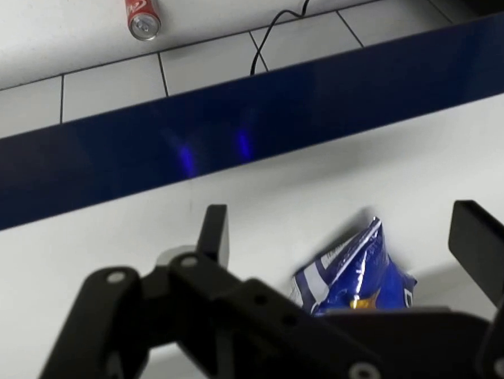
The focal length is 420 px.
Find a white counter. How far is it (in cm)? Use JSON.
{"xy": [37, 17], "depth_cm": 76.8}
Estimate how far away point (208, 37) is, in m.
0.88
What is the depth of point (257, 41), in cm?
84.0
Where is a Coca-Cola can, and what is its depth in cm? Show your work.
Pixel: (142, 15)
Endpoints: (126, 14), (158, 10)
Size in the image = sqrt((158 - 126)^2 + (14 - 10)^2) = 32 px
Actual size ≈ 5.6 cm
Depth = focal length * actual size / size in the image = 420 * 5.6 / 32 = 73.5 cm
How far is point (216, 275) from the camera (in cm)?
10.9
